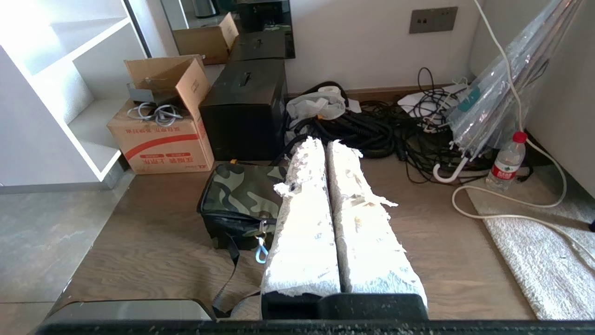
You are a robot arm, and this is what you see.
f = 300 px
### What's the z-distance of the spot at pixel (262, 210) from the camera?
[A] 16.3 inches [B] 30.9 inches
[B] 30.9 inches

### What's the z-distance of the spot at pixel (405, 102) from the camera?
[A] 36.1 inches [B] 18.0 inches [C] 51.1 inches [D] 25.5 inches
[C] 51.1 inches

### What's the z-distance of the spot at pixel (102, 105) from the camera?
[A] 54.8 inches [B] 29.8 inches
[A] 54.8 inches

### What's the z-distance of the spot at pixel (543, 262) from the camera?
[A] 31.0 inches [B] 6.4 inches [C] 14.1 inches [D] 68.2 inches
[A] 31.0 inches

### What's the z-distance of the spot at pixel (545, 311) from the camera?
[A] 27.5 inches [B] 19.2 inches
[A] 27.5 inches

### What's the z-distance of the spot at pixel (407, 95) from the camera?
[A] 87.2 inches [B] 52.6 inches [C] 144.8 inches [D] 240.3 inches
[B] 52.6 inches

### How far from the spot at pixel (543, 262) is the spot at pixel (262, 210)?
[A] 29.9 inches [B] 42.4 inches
[A] 29.9 inches

